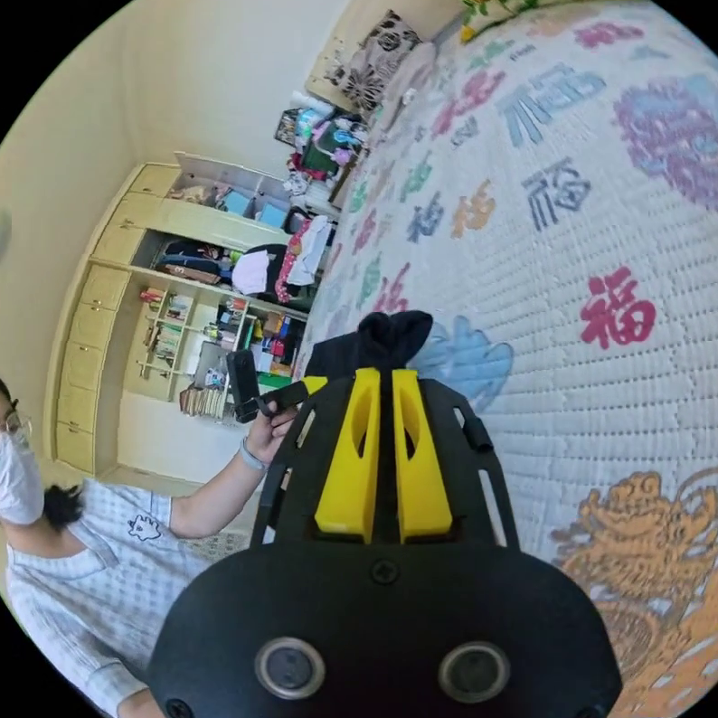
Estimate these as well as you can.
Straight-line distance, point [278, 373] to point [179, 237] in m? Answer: ~1.69 m.
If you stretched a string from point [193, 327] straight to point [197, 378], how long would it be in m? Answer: ~0.53 m.
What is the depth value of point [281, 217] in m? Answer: ~2.39 m.
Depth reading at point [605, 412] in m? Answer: ~0.08 m.
